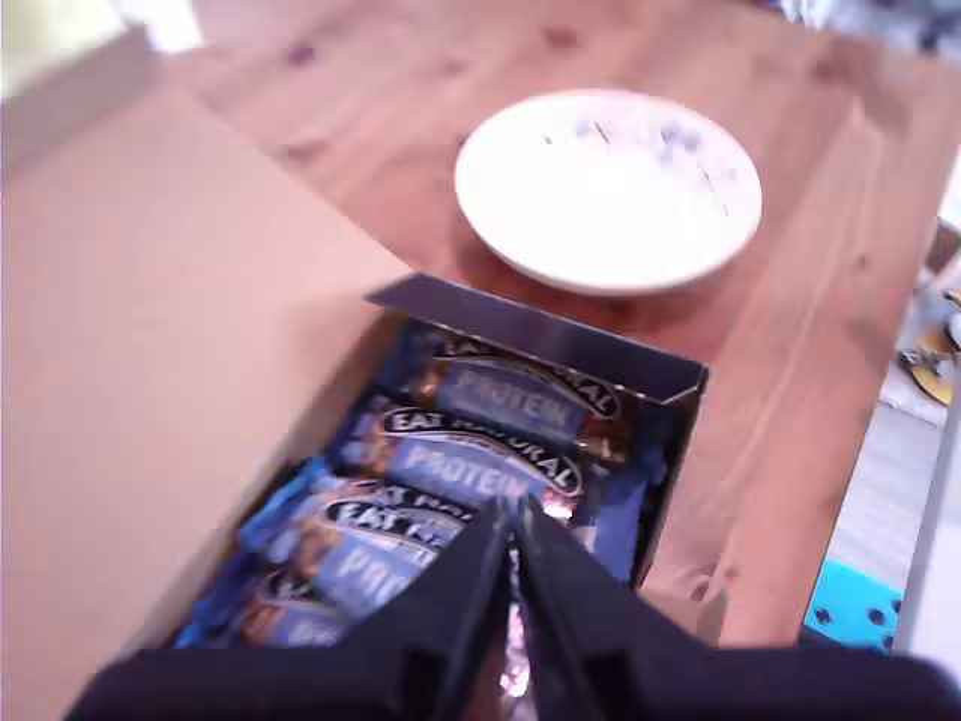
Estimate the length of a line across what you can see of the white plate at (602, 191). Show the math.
Real span ≈ 19.2 cm
Edges: (457, 193), (760, 193)
Span in pixels = 760 - 457 = 303 px
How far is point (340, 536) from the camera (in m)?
0.248
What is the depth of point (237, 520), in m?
0.253
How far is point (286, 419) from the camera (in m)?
0.266
